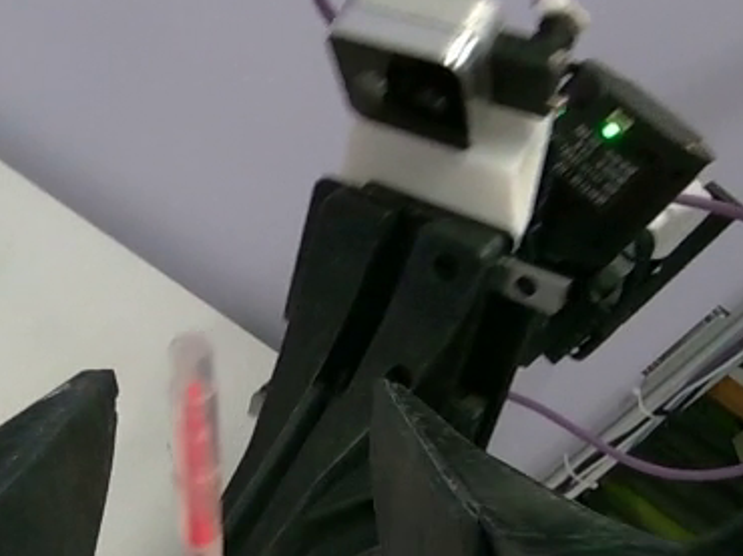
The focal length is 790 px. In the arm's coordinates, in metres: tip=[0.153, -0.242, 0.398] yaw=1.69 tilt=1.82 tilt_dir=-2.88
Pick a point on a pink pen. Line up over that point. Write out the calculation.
Pink pen: at (195, 434)
Spot straight below the gripper: (208, 434)
Error right in the image ≈ -0.003 m
Error up in the image ≈ -0.002 m
Image right, in the arm's axes = (cos(yaw), sin(yaw)) = (cos(1.69), sin(1.69)) = (-0.119, 0.993)
Image up, in the arm's axes = (-sin(yaw), cos(yaw)) = (-0.993, -0.119)
Move = error right * image right + error up * image up = -0.003 * (-0.119, 0.993) + (-0.002) * (-0.993, -0.119) = (0.002, -0.003) m
Target = tip + move = (0.153, -0.242) + (0.002, -0.003) = (0.155, -0.245) m
Length of the move = sqrt(0.002^2 + (-0.003)^2) = 0.004 m
Lined up before the move (within 0.02 m)? 0.004 < 0.02, so yes
